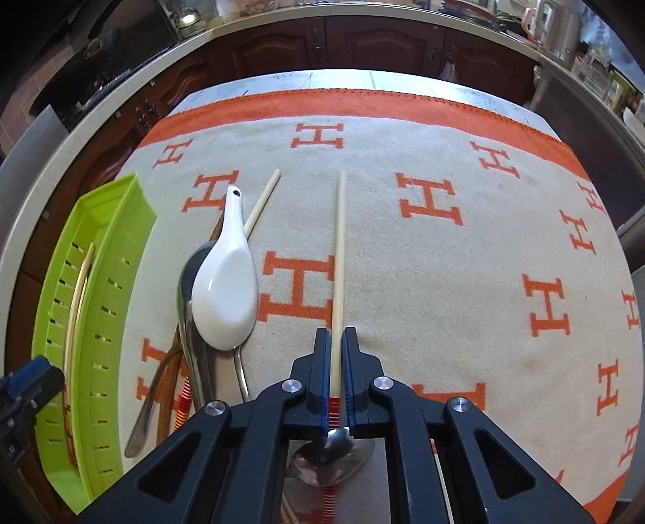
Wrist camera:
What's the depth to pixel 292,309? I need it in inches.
5.5
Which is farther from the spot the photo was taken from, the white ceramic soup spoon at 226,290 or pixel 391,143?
pixel 391,143
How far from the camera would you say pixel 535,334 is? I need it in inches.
4.8
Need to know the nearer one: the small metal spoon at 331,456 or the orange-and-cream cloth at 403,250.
small metal spoon
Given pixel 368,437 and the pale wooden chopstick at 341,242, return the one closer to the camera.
pixel 368,437
